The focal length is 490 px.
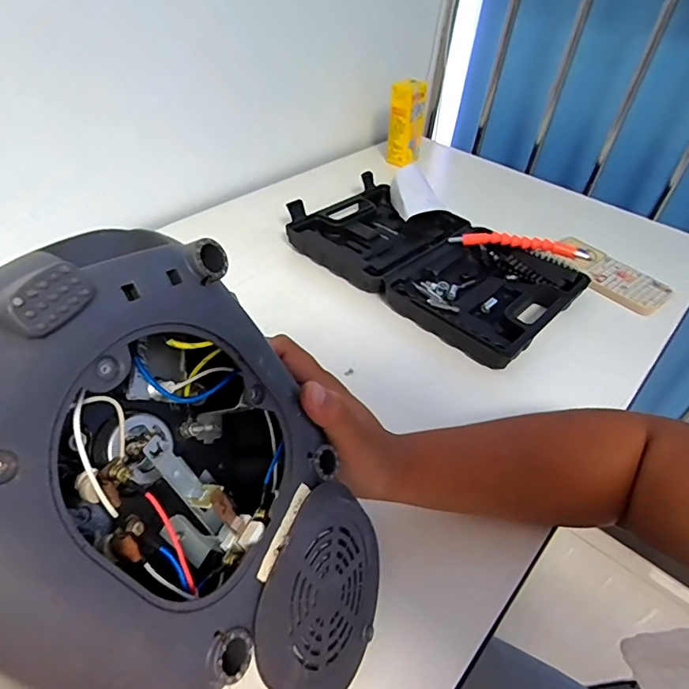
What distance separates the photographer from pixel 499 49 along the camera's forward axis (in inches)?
37.28

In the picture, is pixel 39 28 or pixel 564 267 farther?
pixel 39 28

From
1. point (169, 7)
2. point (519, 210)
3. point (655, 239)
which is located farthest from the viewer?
point (169, 7)

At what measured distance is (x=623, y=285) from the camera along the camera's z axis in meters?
0.64

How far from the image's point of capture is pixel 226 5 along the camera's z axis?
1.05 m

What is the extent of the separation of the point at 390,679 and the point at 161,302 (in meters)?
0.28

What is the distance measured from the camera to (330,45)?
40.50 inches

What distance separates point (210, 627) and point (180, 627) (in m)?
0.01

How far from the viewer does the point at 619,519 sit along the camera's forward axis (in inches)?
14.56

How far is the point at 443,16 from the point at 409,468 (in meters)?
0.98

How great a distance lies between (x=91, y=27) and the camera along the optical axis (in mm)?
1052

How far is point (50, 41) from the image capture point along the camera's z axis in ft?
3.43

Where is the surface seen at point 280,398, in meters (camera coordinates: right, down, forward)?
(-0.033, 0.028, 0.251)

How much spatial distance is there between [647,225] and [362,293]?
0.56 m

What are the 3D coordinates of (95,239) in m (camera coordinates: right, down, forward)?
(-0.109, -0.046, 0.213)

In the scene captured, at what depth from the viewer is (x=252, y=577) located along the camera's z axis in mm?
217

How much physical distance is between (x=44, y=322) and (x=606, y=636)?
1427mm

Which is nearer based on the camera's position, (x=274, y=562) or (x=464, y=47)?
(x=274, y=562)

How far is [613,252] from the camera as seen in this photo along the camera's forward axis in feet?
3.06

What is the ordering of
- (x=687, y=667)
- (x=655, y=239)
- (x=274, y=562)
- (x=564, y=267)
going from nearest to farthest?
1. (x=274, y=562)
2. (x=687, y=667)
3. (x=564, y=267)
4. (x=655, y=239)

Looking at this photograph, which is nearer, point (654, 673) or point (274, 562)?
point (274, 562)

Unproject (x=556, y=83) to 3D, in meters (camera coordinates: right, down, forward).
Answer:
(0.430, -0.530, 0.986)

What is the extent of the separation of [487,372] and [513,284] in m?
0.16
